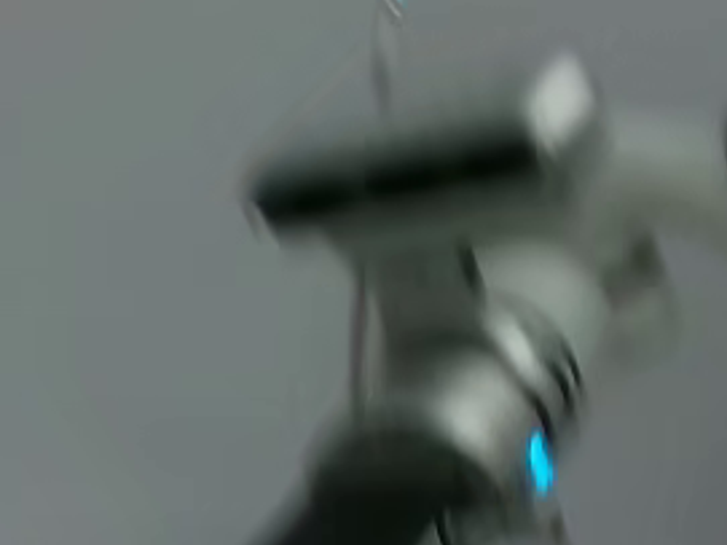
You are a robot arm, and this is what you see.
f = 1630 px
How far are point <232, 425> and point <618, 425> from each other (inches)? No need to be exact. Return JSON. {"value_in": 8}
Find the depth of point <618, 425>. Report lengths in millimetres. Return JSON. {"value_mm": 827}
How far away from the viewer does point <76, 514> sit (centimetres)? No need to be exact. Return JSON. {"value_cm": 87}
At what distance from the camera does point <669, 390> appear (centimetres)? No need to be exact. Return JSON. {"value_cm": 82}
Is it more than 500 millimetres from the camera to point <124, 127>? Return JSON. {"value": true}
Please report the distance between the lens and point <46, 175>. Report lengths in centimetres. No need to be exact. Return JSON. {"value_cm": 85}
